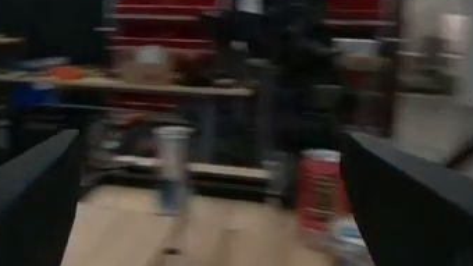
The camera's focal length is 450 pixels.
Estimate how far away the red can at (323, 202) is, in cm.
59.7
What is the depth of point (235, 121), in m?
3.40
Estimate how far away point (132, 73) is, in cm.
313.6
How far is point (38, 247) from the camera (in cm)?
7.6
